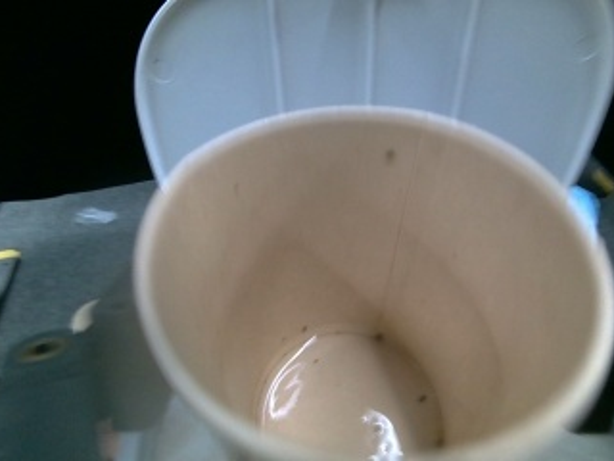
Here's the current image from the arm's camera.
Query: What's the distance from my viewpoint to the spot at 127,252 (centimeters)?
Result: 144.1
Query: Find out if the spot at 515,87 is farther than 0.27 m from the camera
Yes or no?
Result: No
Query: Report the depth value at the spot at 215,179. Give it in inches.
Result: 3.6
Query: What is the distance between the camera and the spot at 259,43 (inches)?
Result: 5.5
